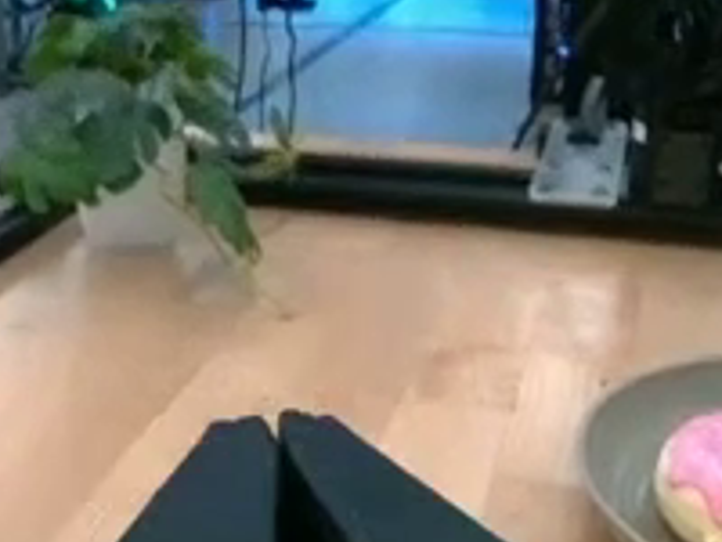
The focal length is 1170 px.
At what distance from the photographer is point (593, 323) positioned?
2.053 ft

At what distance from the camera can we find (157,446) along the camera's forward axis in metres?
0.496

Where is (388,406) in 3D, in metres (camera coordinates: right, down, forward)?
(0.010, 0.060, 0.534)

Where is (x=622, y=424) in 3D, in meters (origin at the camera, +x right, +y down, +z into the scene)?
(0.100, 0.060, 0.487)

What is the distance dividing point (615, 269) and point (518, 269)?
5.4 cm

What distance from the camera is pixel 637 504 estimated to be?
17.56 inches

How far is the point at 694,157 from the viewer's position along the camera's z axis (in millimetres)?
725

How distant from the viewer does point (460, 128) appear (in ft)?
10.067

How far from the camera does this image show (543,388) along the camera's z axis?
55.8cm

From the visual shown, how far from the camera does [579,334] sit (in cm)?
61.6

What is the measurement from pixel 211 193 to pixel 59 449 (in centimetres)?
19.7

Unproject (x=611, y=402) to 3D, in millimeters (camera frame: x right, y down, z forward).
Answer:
(98, 53, 496)

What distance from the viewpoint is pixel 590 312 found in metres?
0.641

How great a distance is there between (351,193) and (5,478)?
37.1 cm

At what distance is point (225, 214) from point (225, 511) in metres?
0.559

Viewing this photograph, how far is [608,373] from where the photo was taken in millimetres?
572
